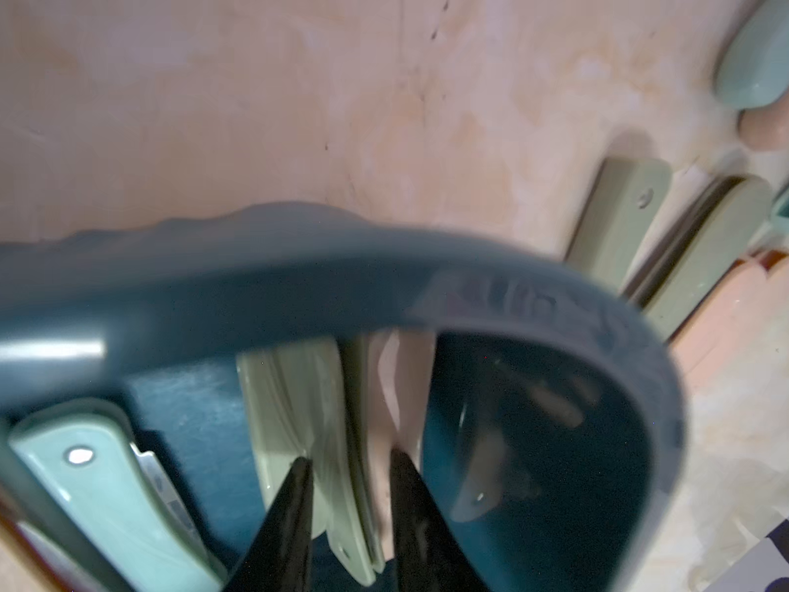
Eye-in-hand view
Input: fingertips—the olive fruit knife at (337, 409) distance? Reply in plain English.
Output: Distance from the claw tips to the olive fruit knife at (337, 409) is estimated at 2.2 cm.
